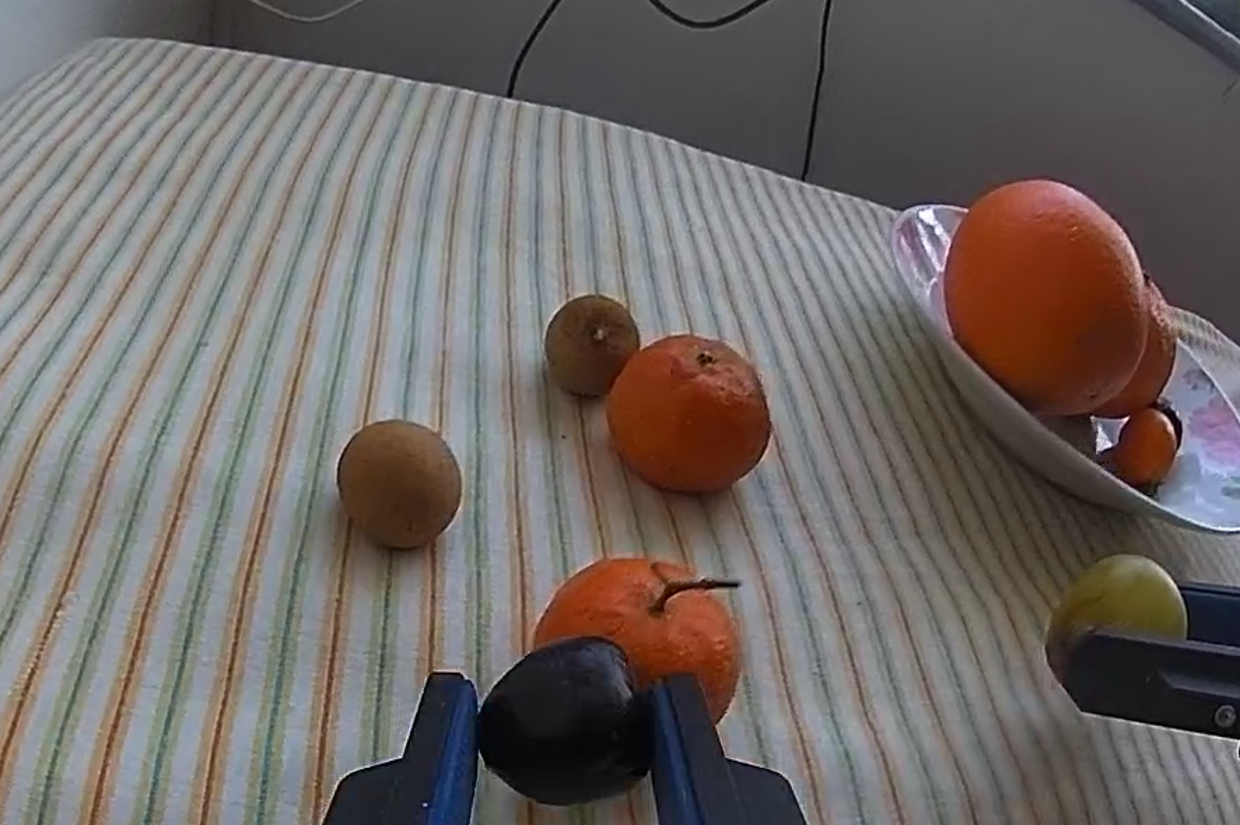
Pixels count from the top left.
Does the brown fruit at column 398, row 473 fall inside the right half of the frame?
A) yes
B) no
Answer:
B) no
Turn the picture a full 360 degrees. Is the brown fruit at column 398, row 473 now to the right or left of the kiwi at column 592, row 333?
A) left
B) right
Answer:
A) left
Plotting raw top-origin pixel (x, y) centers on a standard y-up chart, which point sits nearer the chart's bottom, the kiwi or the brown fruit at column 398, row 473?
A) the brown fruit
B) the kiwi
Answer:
B) the kiwi
